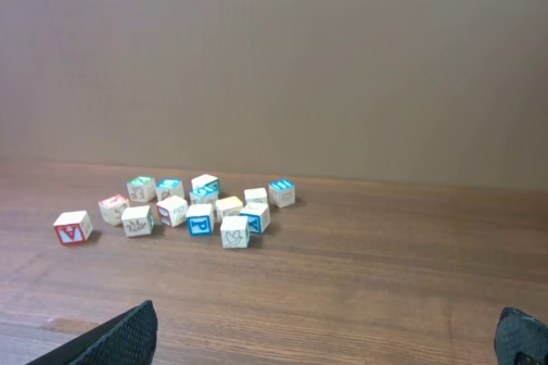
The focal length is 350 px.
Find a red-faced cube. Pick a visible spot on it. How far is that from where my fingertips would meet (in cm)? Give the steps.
Where the fingertips would meet: pixel (325, 323), depth: about 9.5 cm
Red-faced cube: pixel (73, 226), depth: about 43.9 cm
Ahead = object depth - fingertip depth = 43.9 - 9.5 = 34.4 cm
Right of the fingertips: about -31.9 cm
Down from the fingertips: about 0.6 cm
Distance = sqrt(ahead^2 + right^2 + down^2) = sqrt(34.4^2 + (-31.9)^2 + 0.6^2) = 46.9 cm
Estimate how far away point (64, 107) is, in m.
0.649
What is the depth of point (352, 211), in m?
0.525
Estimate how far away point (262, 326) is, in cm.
32.7
